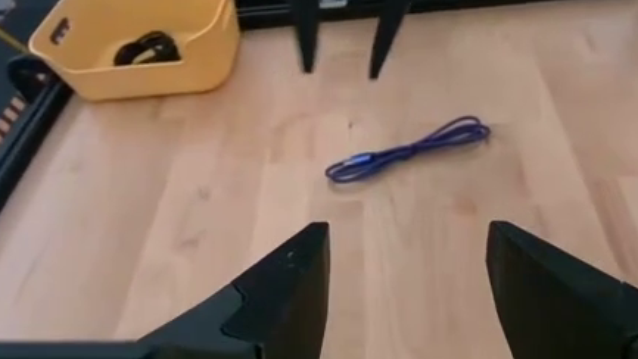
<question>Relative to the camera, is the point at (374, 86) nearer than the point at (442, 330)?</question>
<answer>No.</answer>
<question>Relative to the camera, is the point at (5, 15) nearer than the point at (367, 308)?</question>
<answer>No.</answer>
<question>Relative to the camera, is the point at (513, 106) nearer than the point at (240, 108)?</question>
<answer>Yes.</answer>
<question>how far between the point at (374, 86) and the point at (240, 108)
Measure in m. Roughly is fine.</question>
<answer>0.15 m.</answer>
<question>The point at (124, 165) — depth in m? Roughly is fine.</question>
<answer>0.49 m.</answer>
